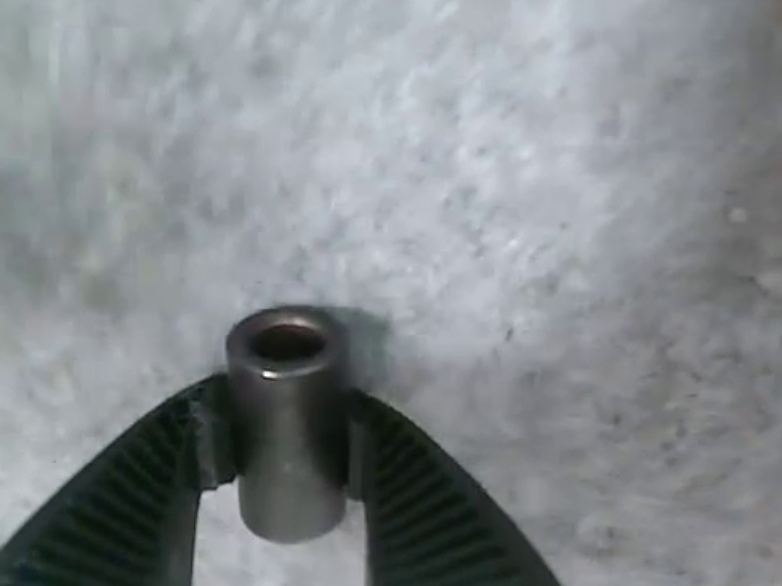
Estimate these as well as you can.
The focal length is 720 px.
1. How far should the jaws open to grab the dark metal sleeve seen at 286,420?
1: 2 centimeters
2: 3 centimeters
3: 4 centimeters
1
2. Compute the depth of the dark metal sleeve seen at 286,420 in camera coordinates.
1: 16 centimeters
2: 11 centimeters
2
